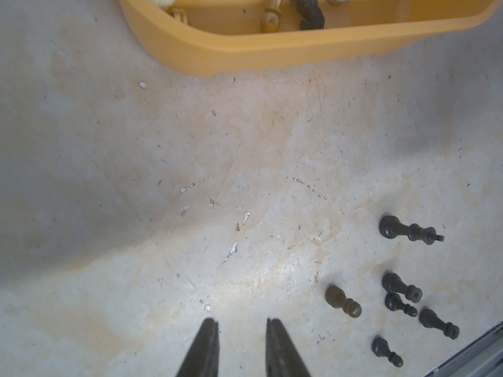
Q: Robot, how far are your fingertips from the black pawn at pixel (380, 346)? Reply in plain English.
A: From the fingertips, the distance to the black pawn at pixel (380, 346) comes to 20 cm.
